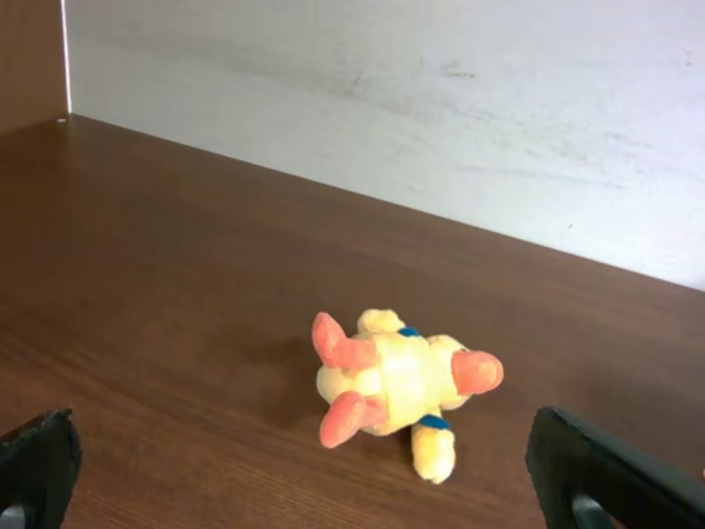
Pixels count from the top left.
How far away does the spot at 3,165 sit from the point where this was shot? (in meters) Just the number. 0.504
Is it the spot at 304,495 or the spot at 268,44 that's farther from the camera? spot at 268,44
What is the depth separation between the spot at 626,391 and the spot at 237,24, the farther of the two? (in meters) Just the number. 0.170
